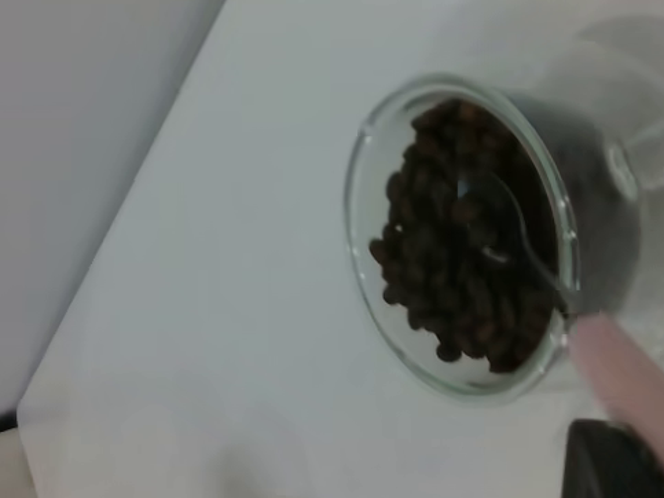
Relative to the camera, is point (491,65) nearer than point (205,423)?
yep
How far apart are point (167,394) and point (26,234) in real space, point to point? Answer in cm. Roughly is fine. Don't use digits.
sixteen centimetres
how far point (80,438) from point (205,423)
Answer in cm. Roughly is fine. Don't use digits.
thirty-one centimetres
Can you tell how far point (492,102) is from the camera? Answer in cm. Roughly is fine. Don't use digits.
twenty-one centimetres
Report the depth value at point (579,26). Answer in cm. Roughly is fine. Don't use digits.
twenty-seven centimetres
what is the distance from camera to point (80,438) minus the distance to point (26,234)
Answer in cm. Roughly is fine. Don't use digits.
twenty centimetres
